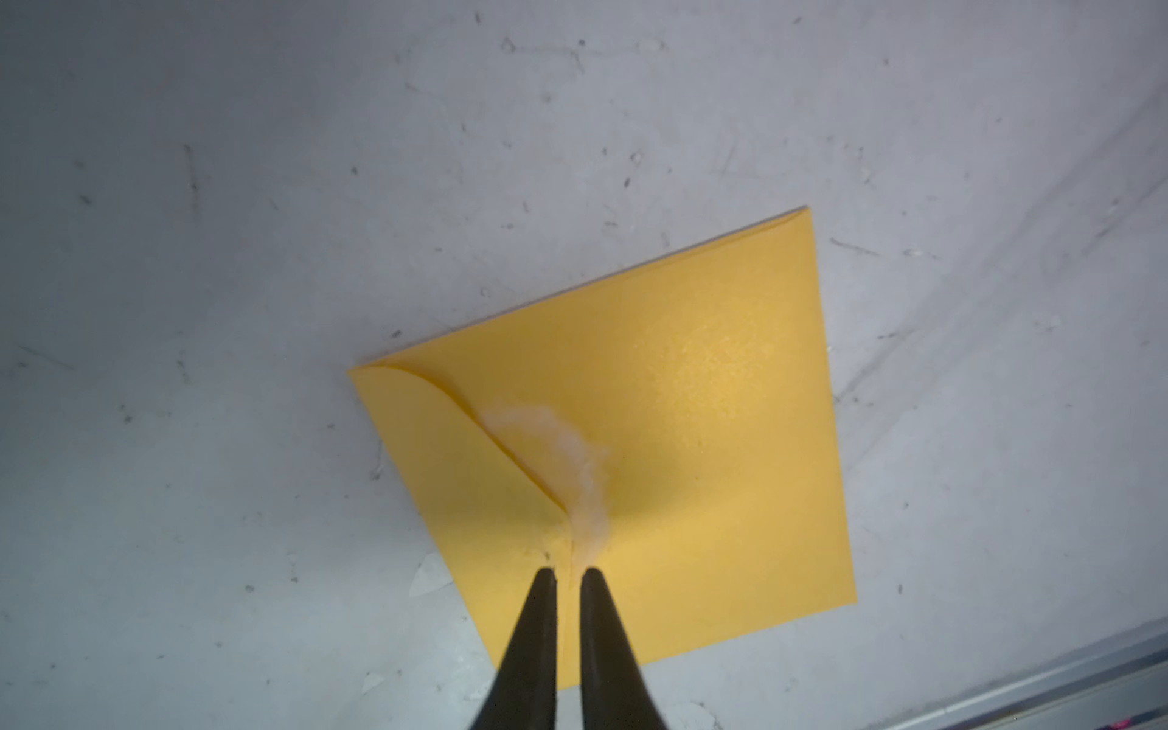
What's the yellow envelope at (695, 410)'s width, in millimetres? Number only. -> 110
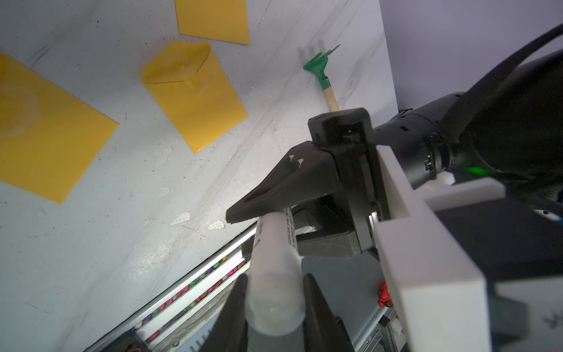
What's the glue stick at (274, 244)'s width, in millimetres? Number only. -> 24
